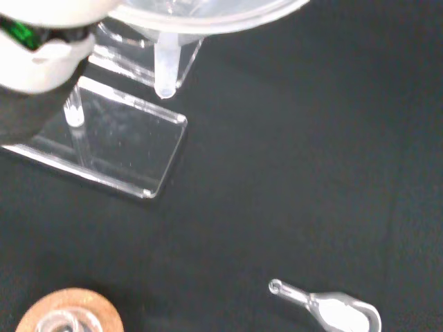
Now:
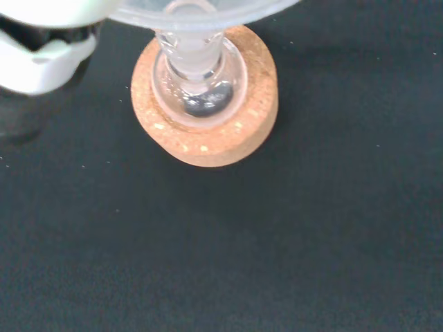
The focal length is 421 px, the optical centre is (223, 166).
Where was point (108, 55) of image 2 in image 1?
[2, 286]
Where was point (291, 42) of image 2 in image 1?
[143, 308]
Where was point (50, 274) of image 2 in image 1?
out of view
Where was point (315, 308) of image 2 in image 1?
out of view
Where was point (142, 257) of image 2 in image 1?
out of view
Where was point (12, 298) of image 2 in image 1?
out of view
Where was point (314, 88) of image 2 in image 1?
out of view
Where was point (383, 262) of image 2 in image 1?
out of view
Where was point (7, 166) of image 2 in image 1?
out of view
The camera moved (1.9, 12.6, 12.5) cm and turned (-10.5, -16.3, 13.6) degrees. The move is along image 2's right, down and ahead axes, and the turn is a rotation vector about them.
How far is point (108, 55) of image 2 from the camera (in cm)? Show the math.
In image 1: (2, 286)
Lens distortion: small
Corrected for the turn = (2, 286) rotated by (10.5, 16.3, -13.6) degrees = (163, 228)
Parallax in y = 228 − 55 = 173 px
Pixels from centre = 228 − 166 = 62 px
Depth = (focal length × move down − pixels from centre × move ahead) / parallax = (421 × 12.6 − 62 × 12.5) / 173 = (5304.6 − 775) / 173 = 4529.6 / 173 = 26.2 cm
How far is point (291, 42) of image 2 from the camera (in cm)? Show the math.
In image 1: (143, 308)
Lens distortion: small
Corrected for the turn = (143, 308) rotated by (10.5, 16.3, -13.6) degrees = (289, 226)
Parallax in y = 226 − 42 = 184 px
Pixels from centre = 226 − 166 = 60 px
Depth = (focal length × move down − pixels from centre × move ahead) / parallax = (421 × 12.6 − 60 × 12.5) / 184 = (5304.6 − 750) / 184 = 4554.6 / 184 = 24.8 cm
